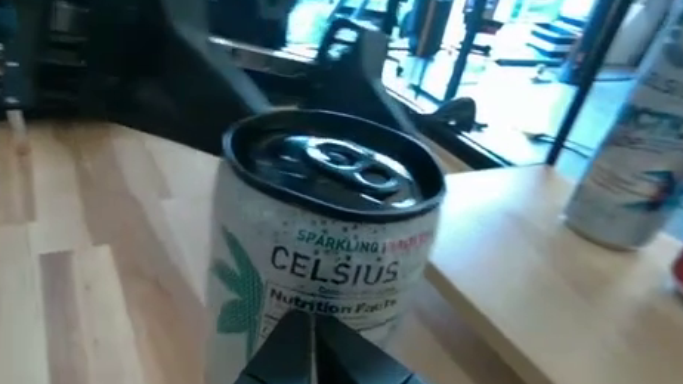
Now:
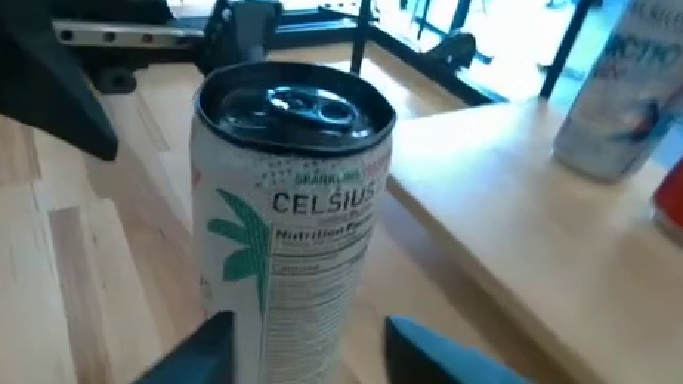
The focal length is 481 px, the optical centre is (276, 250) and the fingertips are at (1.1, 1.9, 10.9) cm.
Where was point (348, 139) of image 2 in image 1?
[384, 207]
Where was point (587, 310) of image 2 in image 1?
out of view
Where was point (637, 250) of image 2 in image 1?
[659, 323]
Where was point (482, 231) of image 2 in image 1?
[500, 297]
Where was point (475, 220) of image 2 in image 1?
[491, 286]
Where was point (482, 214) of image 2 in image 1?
[498, 279]
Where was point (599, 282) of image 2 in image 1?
[623, 357]
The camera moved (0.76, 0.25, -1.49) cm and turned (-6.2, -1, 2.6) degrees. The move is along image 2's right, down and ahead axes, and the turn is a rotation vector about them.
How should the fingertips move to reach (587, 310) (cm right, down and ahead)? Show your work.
Match in image 1: out of view, so can't triangulate
Depth by eye ≈ 23.1 cm
Right of the camera ≈ 15.1 cm
Down from the camera ≈ 2.9 cm
From the fingertips = (right, down, depth) - fingertips = (15.1, 2.9, 23.1) - (1.1, 1.9, 10.9) = (14.0, 1.0, 12.2) cm
Between the fingers? no
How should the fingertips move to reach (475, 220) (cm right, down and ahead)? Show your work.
Match in image 1: (491, 286)
Lens distortion: small
Without the rotation = (491, 286) rotated by (6.2, 1, -2.6) degrees = (501, 224)
Parallax in x = 501 - 475 = 26 px
Pixels from centre = 501 - 276 = 225 px
Depth = (focal length * move right - pixels from centre * move ahead) / parallax = (481 * 0.76 - 225 * (-1.49)) / 26 = (365.56 - (-335.25)) / 26 = 700.81 / 26 = 27.0 cm
Right of the camera = (x - centre x) * depth / focal length = (475 - 276) * 27.0 / 481 = 11.2 cm
Down from the camera = (y - centre y) * depth / focal length = (220 - 250) * 27.0 / 481 = -1.7 cm
From the fingertips = (right, down, depth) - fingertips = (11.2, -1.7, 27.0) - (1.1, 1.9, 10.9) = (10.1, -3.6, 16.1) cm
Between the fingers? no
